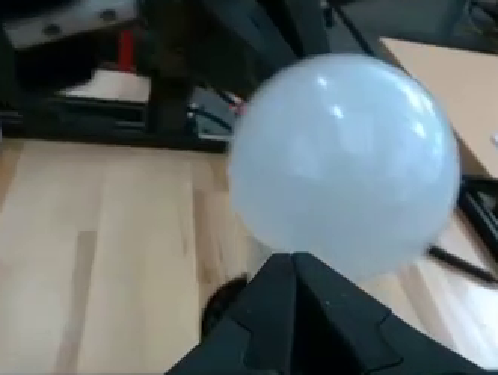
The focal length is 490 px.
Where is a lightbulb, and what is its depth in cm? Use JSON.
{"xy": [344, 170], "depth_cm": 11.3}
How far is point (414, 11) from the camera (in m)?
3.644
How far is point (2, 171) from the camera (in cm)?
49.2
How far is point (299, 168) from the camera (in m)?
0.115
